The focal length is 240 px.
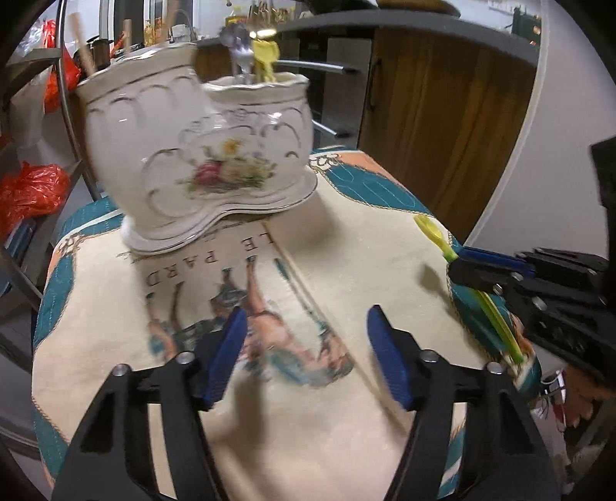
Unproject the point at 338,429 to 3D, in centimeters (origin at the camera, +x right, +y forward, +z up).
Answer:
(1.8, 10.0, -9.4)

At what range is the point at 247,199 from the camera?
0.181m

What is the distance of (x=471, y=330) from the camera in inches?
5.50

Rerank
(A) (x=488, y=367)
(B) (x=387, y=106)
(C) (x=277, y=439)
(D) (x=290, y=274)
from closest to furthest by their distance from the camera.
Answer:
(A) (x=488, y=367) → (C) (x=277, y=439) → (D) (x=290, y=274) → (B) (x=387, y=106)

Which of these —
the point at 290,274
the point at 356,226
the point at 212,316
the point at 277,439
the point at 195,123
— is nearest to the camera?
the point at 277,439

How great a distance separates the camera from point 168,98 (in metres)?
0.095

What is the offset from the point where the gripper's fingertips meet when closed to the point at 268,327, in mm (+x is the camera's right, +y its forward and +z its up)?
(-22, 11, -12)

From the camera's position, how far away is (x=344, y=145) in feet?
2.280

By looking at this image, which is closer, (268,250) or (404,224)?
(268,250)

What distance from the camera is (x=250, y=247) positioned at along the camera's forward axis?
186mm

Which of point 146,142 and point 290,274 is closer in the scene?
point 146,142

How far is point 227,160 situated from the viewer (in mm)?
145

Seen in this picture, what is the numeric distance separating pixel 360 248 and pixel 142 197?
0.546 feet

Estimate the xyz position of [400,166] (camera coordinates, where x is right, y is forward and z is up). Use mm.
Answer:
(240, 534, 215)

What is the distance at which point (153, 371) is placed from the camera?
0.068m

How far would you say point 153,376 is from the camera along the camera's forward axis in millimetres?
65

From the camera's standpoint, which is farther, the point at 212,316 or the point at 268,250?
the point at 268,250

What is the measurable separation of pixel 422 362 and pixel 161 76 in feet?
0.598

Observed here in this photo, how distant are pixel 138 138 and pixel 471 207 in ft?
1.735

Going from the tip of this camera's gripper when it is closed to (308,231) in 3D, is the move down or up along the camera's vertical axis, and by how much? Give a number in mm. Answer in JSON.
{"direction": "up", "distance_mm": 53}

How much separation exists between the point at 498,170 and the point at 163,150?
1.601ft

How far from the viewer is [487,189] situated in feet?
1.131

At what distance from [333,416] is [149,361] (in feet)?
0.381

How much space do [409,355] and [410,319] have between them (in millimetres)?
79

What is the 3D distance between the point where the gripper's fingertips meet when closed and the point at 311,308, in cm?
2.2

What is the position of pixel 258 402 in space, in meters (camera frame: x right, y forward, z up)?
(-0.026, 0.109, -0.081)

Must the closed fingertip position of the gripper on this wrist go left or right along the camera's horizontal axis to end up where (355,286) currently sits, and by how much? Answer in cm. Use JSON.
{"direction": "right", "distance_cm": 3.6}
